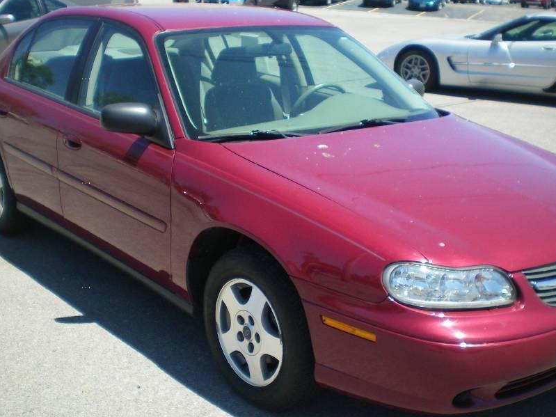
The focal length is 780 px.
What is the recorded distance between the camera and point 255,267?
10.5ft

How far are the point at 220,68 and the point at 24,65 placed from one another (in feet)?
5.68

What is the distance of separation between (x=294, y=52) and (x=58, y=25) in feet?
5.29

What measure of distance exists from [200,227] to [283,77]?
3.82 feet

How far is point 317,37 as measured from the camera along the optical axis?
464cm

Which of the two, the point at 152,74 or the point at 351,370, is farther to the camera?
the point at 152,74

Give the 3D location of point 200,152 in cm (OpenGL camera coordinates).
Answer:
(-35, 26, -358)

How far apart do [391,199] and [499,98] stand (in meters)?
9.72

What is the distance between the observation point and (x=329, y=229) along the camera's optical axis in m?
2.97

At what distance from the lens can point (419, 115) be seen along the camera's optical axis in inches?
170

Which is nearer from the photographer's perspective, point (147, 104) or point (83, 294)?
point (147, 104)

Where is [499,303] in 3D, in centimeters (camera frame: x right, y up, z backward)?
(80, -34, -280)

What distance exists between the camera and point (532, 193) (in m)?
3.35

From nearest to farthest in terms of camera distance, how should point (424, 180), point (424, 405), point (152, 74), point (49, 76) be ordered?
1. point (424, 405)
2. point (424, 180)
3. point (152, 74)
4. point (49, 76)

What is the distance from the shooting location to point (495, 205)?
3171 millimetres

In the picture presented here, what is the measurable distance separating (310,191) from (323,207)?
0.41 ft

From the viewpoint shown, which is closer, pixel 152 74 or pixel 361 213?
pixel 361 213

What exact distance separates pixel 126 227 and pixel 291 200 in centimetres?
121

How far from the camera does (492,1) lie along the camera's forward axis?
198ft

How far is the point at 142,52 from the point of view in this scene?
13.3ft

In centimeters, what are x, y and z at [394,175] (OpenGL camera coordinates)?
(50, 14, -339)

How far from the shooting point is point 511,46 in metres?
11.7

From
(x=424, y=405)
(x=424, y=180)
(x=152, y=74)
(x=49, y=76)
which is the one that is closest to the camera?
(x=424, y=405)
